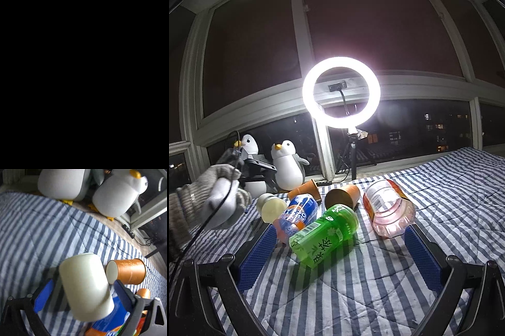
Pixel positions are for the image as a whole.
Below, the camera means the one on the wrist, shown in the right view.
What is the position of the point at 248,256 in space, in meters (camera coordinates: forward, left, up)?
(0.069, 0.049, -0.048)

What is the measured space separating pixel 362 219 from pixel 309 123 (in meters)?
0.500

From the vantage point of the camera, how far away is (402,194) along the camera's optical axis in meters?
0.261

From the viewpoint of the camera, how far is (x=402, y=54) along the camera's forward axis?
576 millimetres

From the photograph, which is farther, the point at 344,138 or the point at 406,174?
the point at 344,138

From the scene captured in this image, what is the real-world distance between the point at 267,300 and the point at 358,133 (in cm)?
58.1

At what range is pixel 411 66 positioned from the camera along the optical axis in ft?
1.933

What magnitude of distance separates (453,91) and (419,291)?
0.851 metres

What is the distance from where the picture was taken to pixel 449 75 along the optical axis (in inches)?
22.58

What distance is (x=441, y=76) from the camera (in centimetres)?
57.4

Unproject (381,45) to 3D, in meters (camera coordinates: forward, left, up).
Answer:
(0.570, -0.201, 0.584)

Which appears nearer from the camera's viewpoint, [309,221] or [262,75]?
[309,221]

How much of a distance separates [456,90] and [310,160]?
0.829 meters

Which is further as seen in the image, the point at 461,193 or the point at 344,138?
the point at 344,138

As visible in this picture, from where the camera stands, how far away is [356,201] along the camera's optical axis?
367 millimetres

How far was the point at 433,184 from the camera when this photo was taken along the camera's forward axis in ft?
1.354

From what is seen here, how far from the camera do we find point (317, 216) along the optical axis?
15.44 inches
